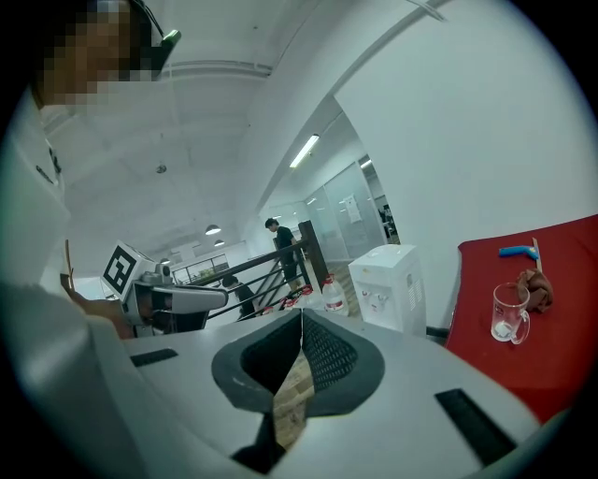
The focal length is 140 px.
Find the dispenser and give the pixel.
392,283
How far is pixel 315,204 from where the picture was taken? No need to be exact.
Maybe 423 centimetres.
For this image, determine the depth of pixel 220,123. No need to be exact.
I'd say 193 centimetres.
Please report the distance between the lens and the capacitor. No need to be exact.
I can't answer that: there isn't a capacitor in the photo.
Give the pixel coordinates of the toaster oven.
This image doesn't seem to have a toaster oven in it.
